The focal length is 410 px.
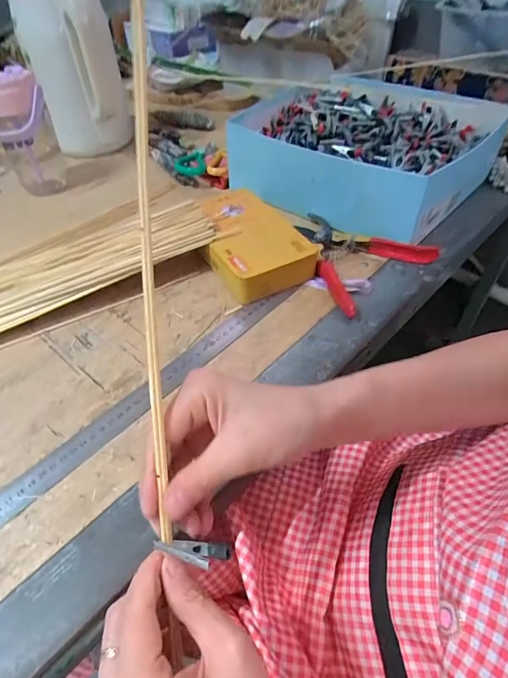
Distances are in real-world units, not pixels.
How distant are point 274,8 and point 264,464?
982mm

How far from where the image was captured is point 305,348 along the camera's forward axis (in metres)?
0.425

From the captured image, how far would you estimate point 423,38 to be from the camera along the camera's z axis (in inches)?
31.53

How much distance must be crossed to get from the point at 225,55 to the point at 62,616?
1.028 metres

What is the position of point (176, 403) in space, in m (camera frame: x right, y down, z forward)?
(-0.045, 0.038, 0.234)

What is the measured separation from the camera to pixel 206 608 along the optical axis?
0.651 ft

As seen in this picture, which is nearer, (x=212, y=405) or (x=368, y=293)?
(x=212, y=405)

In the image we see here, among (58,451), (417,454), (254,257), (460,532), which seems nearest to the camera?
(460,532)

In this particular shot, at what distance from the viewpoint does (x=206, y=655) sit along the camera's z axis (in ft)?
0.601

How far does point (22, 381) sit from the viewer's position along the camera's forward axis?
402 millimetres

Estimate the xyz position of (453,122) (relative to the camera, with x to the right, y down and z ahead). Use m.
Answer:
(0.296, -0.319, 0.635)

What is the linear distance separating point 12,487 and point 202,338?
0.726 ft

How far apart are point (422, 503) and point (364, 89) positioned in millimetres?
626

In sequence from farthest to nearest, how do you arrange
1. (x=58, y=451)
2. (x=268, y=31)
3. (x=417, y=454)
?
(x=268, y=31) → (x=417, y=454) → (x=58, y=451)

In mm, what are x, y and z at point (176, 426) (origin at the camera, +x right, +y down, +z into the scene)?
(-45, 51, 233)

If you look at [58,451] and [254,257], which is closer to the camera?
[58,451]

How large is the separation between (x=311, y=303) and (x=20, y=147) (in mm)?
495

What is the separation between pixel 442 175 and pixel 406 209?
0.048m

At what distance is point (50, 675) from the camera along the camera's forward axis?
9.65 inches

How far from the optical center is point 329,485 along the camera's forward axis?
392 millimetres

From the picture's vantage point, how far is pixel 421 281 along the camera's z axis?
49.4cm

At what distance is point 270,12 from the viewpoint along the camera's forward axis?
90.2 centimetres

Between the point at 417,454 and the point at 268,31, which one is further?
the point at 268,31
